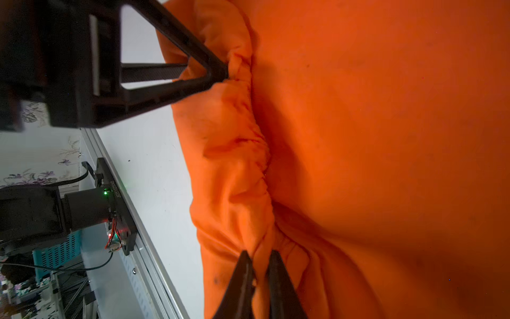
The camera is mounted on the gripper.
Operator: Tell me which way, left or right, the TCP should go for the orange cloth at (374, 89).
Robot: Looks like right.
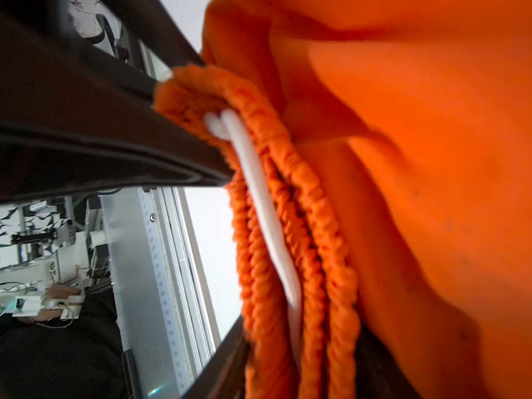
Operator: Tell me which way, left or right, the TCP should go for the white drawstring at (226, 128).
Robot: Looks like left.
